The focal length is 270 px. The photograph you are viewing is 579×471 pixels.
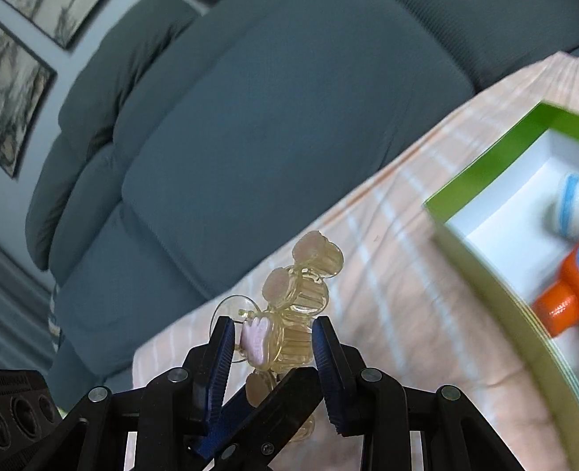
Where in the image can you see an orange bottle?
(575, 278)

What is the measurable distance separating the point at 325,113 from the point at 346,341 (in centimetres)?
33.1

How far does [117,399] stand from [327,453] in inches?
8.58

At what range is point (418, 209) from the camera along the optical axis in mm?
333

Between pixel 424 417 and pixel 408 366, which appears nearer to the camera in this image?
pixel 424 417

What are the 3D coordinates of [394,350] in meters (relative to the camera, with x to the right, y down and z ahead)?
(0.103, 0.109, 0.232)

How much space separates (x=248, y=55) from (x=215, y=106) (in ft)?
0.360

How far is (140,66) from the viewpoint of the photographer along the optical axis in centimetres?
55.4

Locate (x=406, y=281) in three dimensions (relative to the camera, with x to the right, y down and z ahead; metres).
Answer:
(0.130, 0.049, 0.278)

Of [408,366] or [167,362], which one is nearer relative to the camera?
[408,366]

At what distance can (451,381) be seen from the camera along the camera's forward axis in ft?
0.552

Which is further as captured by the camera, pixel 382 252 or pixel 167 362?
pixel 167 362

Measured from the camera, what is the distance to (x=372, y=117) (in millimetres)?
394

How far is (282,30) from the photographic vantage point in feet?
1.223

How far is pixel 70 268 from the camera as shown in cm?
77.8

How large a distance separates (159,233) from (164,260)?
0.226 feet

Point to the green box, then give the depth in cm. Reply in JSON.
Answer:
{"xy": [491, 163], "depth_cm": 20.6}

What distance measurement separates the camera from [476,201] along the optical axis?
22.4 centimetres

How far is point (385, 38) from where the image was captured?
1.154 feet
